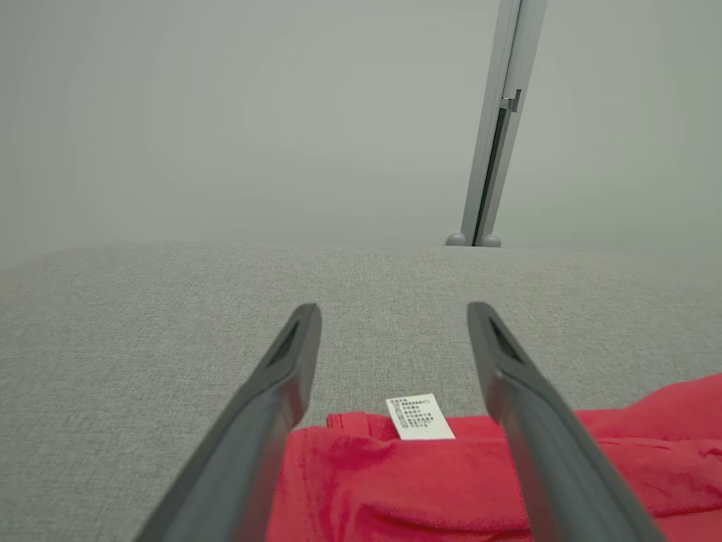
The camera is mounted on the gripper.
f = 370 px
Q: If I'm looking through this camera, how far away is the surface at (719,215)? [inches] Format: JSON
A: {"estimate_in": 26.6}
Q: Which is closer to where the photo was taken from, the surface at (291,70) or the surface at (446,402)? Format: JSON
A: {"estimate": "surface at (446,402)"}
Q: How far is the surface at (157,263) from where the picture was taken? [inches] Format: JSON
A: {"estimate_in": 14.6}
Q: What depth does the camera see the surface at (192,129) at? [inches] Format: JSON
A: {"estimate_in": 26.5}
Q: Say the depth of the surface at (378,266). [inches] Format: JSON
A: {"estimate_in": 14.1}
